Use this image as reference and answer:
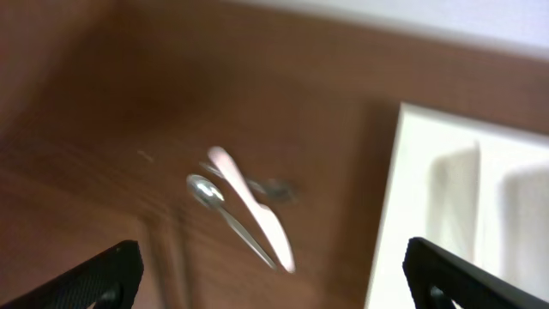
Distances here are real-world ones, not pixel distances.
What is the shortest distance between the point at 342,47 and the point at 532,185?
31.4 cm

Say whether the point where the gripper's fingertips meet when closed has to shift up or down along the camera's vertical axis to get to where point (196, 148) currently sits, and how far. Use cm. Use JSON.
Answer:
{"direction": "up", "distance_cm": 4.4}

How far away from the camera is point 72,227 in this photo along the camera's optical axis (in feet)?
1.171

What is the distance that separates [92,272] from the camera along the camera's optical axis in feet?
0.233

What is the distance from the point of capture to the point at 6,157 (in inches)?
15.97

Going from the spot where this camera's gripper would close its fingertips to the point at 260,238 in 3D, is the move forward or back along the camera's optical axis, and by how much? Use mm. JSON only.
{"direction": "forward", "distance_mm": 242}

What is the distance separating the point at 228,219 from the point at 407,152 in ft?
0.753

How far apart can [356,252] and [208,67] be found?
0.352 m

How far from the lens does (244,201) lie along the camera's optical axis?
1.166ft

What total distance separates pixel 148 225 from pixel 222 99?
0.669 ft

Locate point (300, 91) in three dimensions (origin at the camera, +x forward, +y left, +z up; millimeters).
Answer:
(423, -38, 97)

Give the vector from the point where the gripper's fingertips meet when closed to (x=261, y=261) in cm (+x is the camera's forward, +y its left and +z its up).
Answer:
(23.2, 1.6, -9.1)

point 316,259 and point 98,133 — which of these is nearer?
point 316,259

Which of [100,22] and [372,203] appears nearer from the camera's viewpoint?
[372,203]

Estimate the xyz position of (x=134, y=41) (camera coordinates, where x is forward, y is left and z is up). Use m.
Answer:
(0.488, 0.250, 0.200)

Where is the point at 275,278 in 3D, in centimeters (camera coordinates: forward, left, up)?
(31.8, 0.0, -14.1)

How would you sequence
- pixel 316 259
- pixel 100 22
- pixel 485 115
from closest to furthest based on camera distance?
1. pixel 316 259
2. pixel 485 115
3. pixel 100 22

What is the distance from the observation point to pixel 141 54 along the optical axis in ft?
1.555

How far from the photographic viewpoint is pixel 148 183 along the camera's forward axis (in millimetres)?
376

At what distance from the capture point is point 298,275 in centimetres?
31.9

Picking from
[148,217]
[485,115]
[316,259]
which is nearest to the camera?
[316,259]

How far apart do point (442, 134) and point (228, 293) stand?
31.5cm

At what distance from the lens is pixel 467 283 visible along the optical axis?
66 millimetres

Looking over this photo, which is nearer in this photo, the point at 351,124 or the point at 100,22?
the point at 351,124

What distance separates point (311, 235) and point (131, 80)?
0.372m

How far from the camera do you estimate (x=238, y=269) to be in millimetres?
325

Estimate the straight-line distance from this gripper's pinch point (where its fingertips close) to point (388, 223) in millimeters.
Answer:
231
